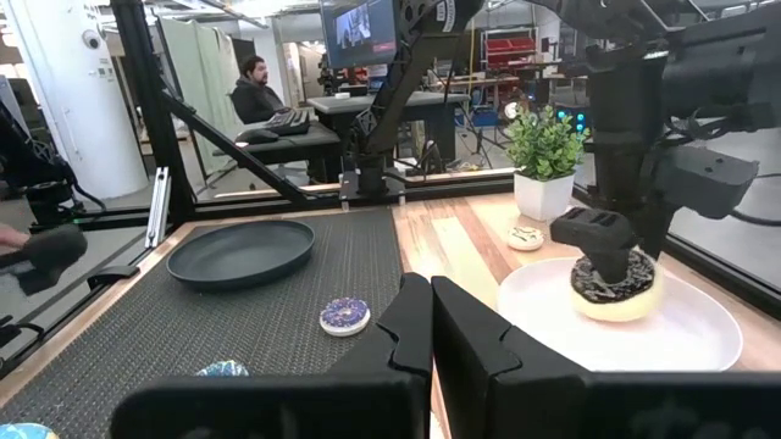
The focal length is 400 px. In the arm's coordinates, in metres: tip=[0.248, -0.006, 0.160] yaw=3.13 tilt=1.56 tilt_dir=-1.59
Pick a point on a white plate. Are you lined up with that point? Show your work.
White plate: at (687, 337)
Spot straight below the gripper: below the image
Offset right in the image ~ 0.235 m
Offset up in the image ~ 0.180 m
Image right, in the arm's axes = (cos(yaw), sin(yaw)) = (cos(3.13), sin(3.13)) = (-1.000, 0.012)
Image up, in the arm's axes = (-sin(yaw), cos(yaw)) = (-0.012, -1.000)
Move = offset right * image right + offset up * image up = 0.235 * (-1.000, 0.012) + 0.180 * (-0.012, -1.000) = (-0.237, -0.177) m
New position = tip + move = (0.248, -0.006) + (-0.237, -0.177) = (0.011, -0.183) m
Distance to move = sqrt((-0.237)**2 + (-0.177)**2) = 0.296 m
Lined up (within 0.02 m)? 0.296 >= 0.02, so no
